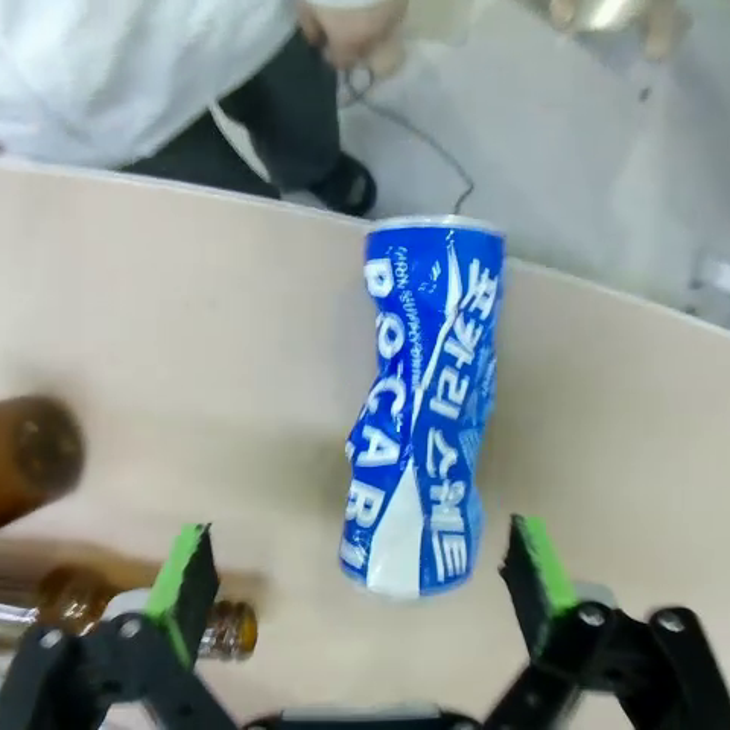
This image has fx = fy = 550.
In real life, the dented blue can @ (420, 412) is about 0.129 meters long.
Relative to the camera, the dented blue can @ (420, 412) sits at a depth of 0.182 meters.
